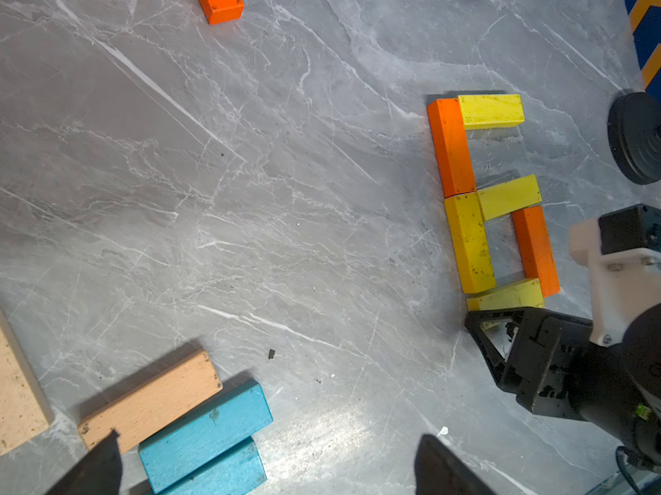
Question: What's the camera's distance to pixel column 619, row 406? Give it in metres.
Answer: Depth: 0.240 metres.

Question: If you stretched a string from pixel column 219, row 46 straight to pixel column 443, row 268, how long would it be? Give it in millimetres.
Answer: Around 278 millimetres, point to point.

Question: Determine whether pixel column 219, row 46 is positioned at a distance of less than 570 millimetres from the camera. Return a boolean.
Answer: True

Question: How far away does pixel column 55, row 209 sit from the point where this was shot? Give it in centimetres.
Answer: Estimated at 20.0 centimetres.

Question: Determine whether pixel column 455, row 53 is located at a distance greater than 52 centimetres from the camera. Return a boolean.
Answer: False

